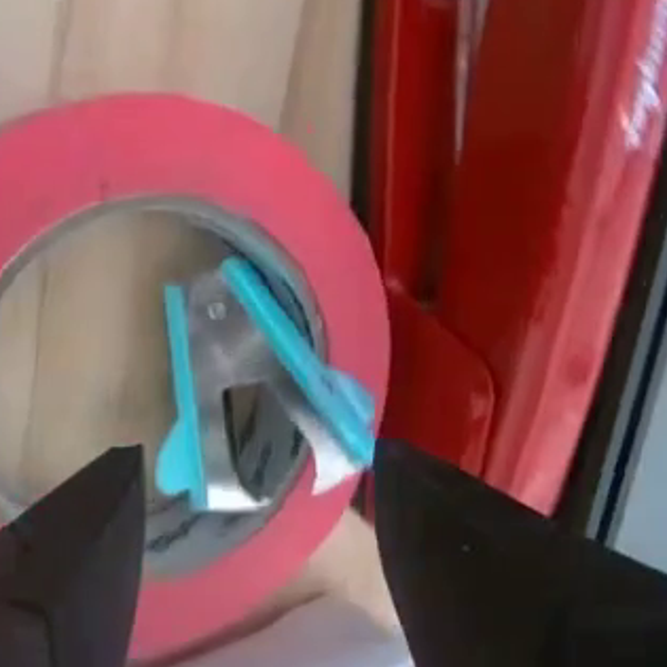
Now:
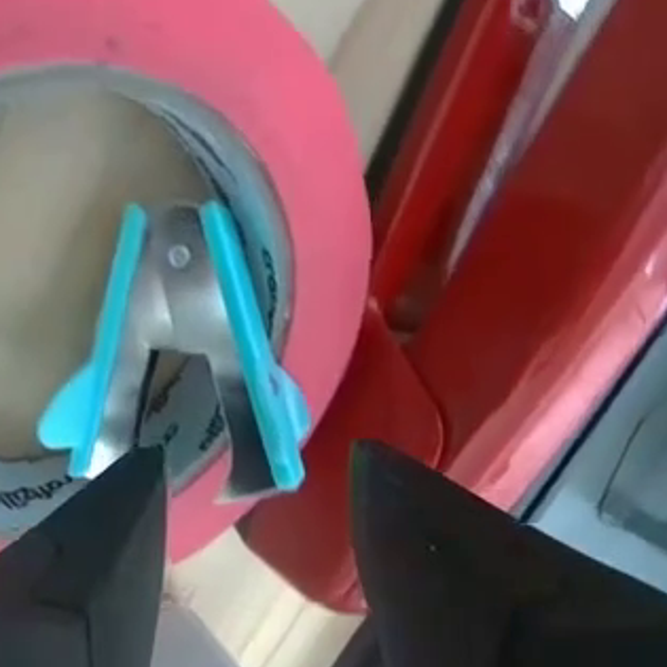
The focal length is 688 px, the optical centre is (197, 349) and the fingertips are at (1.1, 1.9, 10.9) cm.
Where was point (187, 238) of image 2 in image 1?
[218, 294]
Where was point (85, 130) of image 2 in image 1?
[113, 246]
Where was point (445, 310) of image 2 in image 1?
[456, 269]
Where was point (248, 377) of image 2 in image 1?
[303, 387]
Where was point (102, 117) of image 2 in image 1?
[122, 232]
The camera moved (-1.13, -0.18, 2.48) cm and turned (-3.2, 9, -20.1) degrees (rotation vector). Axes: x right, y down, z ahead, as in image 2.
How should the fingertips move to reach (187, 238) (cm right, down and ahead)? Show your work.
In image 1: (218, 294)
Lens distortion: small
Without the rotation = (218, 294) rotated by (3.2, -9, 20.1) degrees = (136, 247)
Shift in x = 136 - 187 = -51 px
Pixels from centre = 136 - 197 = -61 px
Depth = (focal length · move right - pixels from centre · move ahead) / shift = (688 · (-1.13) - (-61) · 2.48) / (-51) = (-777.44 - (-151.28)) / (-51) = -626.16 / (-51) = 12.3 cm
Right of the camera = (x - centre x) · depth / focal length = (187 - 197) · 12.3 / 688 = -0.2 cm
Down from the camera = (y - centre y) · depth / focal length = (238 - 349) · 12.3 / 688 = -2.0 cm
Offset = (right, down, depth) - fingertips = (-0.2, -2.0, 12.3) - (1.1, 1.9, 10.9) = (-1.3, -3.9, 1.4) cm
Would the fingertips close on that exact spot? no
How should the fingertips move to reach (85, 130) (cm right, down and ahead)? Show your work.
In image 1: (113, 246)
Lens distortion: small
Without the rotation = (113, 246) rotated by (3.2, -9, 20.1) degrees = (51, 161)
Shift in x = 51 - 85 = -34 px
Pixels from centre = 51 - 197 = -146 px
Depth = (focal length · move right - pixels from centre · move ahead) / shift = (688 · (-1.13) - (-146) · 2.48) / (-34) = (-777.44 - (-362.08)) / (-34) = -415.36 / (-34) = 12.2 cm
Right of the camera = (x - centre x) · depth / focal length = (85 - 197) · 12.2 / 688 = -2.0 cm
Down from the camera = (y - centre y) · depth / focal length = (130 - 349) · 12.2 / 688 = -3.9 cm
Offset = (right, down, depth) - fingertips = (-2.0, -3.9, 12.2) - (1.1, 1.9, 10.9) = (-3.1, -5.8, 1.3) cm
Would the fingertips close on that exact spot? no
